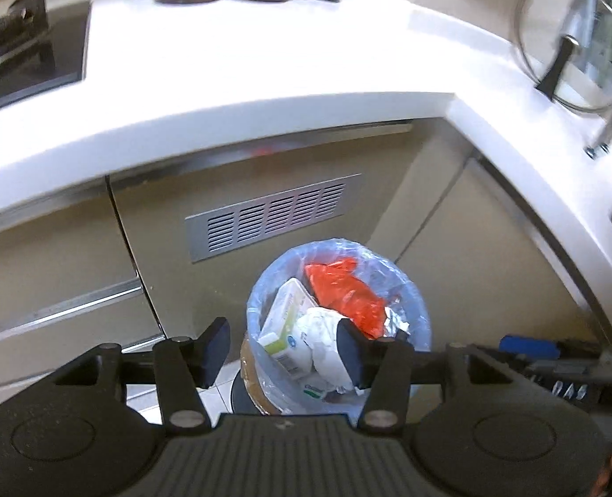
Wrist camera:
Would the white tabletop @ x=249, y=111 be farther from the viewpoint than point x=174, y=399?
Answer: Yes.
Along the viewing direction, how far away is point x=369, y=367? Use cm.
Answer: 10.0 cm.
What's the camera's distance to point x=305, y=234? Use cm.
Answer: 49.2 cm.
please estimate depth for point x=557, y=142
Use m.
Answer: 0.371 m.
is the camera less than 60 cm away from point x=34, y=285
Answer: Yes.
